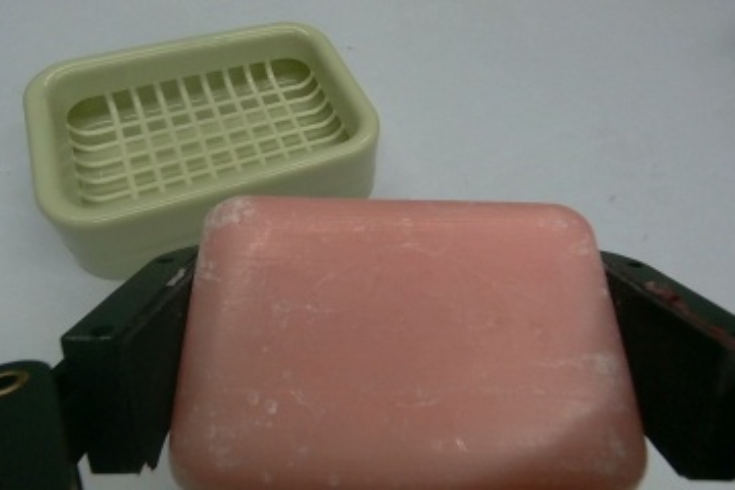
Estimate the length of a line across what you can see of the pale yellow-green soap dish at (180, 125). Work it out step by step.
Real size ≈ 12.0 cm
Edges: (36, 189), (355, 81)
Size in the image = √((355 − 36)² + (189 − 81)²) = 337 px
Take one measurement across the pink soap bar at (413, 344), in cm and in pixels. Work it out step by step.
Real size ≈ 7.1 cm
Edges: (184, 344), (619, 344)
Size in the image = 619 − 184 = 435 px
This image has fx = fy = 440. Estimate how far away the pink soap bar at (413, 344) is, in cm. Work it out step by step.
Depth = focal length × real size / size in the image = 440 × 7.1 / 435 = 7.2 cm
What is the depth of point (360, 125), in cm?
16.9
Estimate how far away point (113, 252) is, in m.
0.148
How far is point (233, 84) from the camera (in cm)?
20.1
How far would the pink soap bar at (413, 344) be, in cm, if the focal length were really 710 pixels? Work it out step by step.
Depth = focal length × real size / size in the image = 710 × 7.1 / 435 = 11.6 cm
